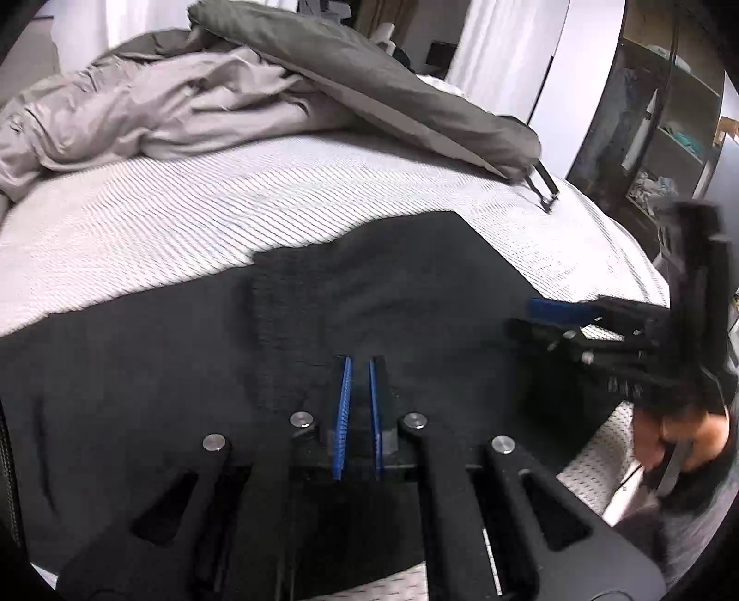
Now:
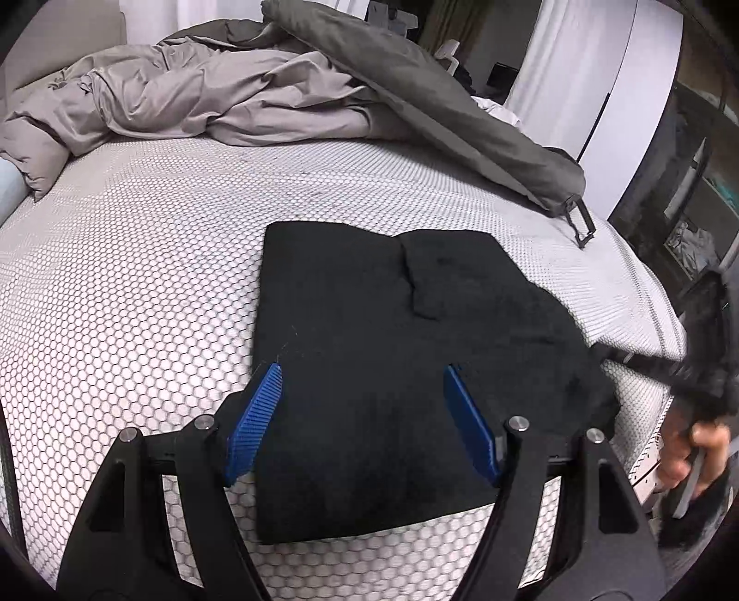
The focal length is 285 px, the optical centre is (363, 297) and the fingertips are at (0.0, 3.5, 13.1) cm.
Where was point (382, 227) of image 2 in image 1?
[334, 222]
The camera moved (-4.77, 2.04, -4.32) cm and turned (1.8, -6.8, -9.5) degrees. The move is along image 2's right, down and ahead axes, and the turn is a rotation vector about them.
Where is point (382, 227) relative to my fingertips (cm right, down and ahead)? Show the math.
In image 1: (334, 222)
Lens distortion: small
With the camera's turn undone = (334, 222) rotated by (-1.8, 6.8, 9.5) degrees = (380, 231)
Parallax in y = 231 - 227 = 4 px, too small to triangulate
Estimated depth ≈ 35.6 cm
Right of the camera ≈ 2.4 cm
Down from the camera ≈ -8.9 cm
From the fingertips = (right, down, depth) - fingertips = (2.4, -8.9, 35.6) - (0.0, 3.5, 13.1) = (2.4, -12.4, 22.5) cm
Is that point where the fingertips would close? no
